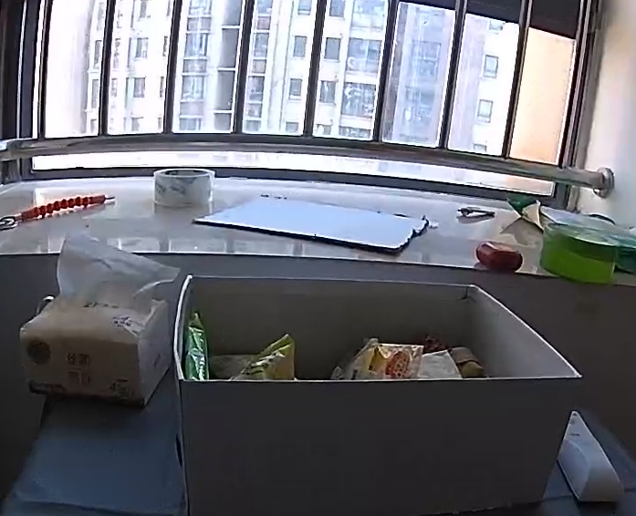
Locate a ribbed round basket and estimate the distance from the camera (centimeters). ribbed round basket not visible
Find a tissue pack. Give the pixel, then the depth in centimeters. (97, 354), 49.6 cm
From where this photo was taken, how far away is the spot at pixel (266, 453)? about 35.0 cm
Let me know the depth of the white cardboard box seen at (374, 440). about 35.8 cm
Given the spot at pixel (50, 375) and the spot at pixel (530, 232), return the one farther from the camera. the spot at pixel (530, 232)
